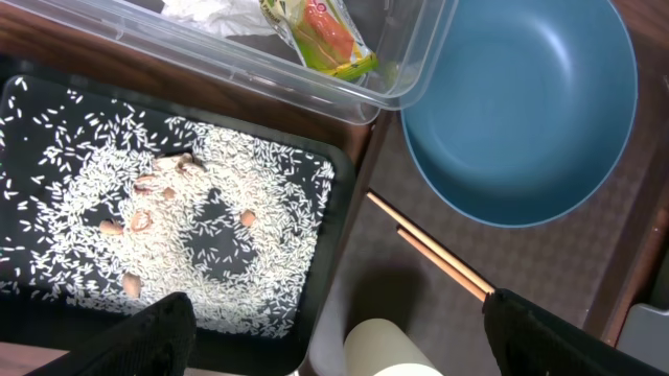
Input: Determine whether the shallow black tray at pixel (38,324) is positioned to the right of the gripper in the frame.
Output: no
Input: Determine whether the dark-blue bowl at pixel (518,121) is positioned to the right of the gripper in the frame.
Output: yes
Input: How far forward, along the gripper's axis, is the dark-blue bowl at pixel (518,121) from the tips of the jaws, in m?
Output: 0.236 meters
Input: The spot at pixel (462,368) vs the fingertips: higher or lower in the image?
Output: lower
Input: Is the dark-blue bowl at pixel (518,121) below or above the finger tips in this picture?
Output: above
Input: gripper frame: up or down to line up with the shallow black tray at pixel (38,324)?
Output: down
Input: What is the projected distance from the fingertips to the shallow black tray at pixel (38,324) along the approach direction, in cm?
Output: 11.1 centimeters
